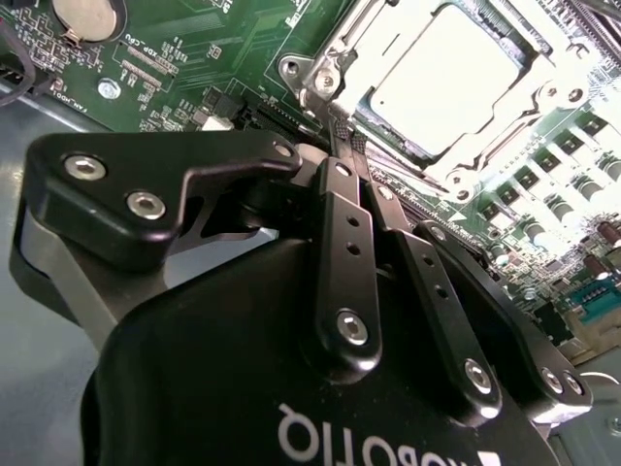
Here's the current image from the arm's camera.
Which has more distance from the camera: the spot at 257,194 or the cpu cover at 427,155?
Options: the spot at 257,194 | the cpu cover at 427,155
-> the cpu cover at 427,155
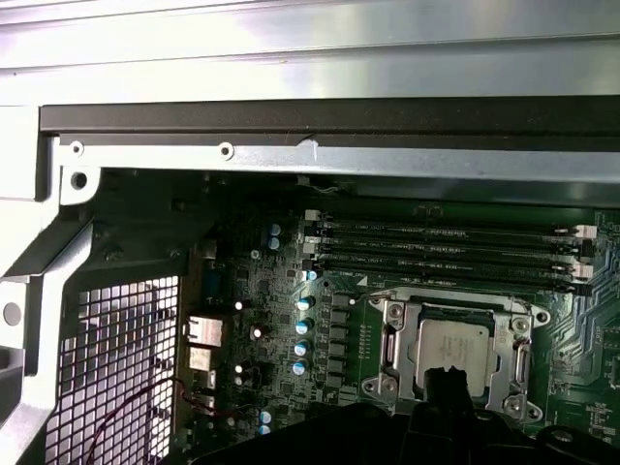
Which has more distance from the camera: the spot at 564,38 or the cpu cover at 397,343?
Options: the spot at 564,38 | the cpu cover at 397,343
-> the cpu cover at 397,343
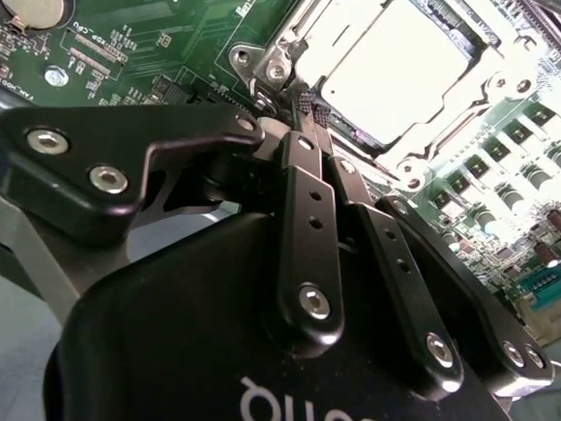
Which has more distance from the camera: the spot at 519,261 or the spot at 346,190?
Options: the spot at 519,261 | the spot at 346,190
-> the spot at 519,261
